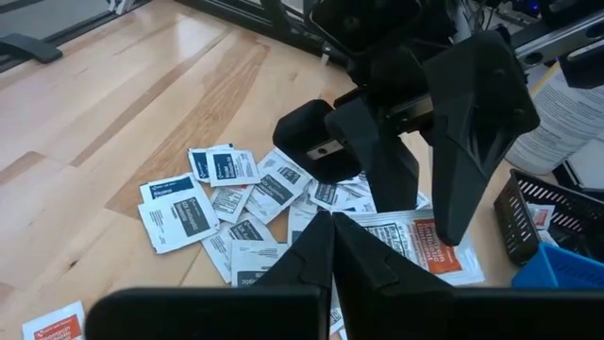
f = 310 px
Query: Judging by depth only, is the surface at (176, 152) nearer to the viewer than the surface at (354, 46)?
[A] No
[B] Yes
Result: [A]
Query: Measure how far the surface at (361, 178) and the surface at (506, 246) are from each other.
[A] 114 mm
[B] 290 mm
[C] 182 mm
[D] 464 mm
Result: [C]
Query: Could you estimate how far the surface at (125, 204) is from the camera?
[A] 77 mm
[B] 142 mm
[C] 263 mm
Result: [C]
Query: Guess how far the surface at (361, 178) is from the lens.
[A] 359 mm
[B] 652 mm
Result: [A]
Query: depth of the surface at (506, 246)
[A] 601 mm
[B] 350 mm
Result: [B]
